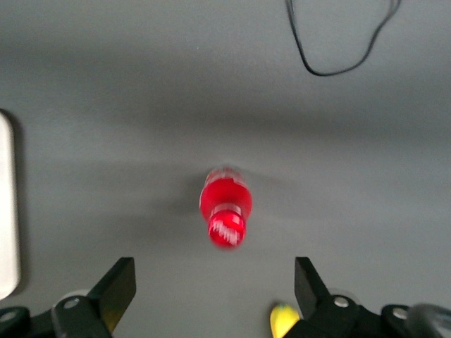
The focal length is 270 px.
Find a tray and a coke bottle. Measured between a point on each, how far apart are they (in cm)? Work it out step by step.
Tray: at (5, 210), depth ≈ 36.2 cm
Coke bottle: at (225, 208), depth ≈ 20.1 cm
Offset in the image plane ≈ 29.9 cm
Depth offset = 36.2 − 20.1 = 16.1 cm
Straight-line distance = √(offset in the image plane² + depth offset²) = √(29.9² + 16.1²) = 34.0 cm
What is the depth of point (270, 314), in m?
0.40
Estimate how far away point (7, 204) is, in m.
0.36
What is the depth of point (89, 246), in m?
0.38
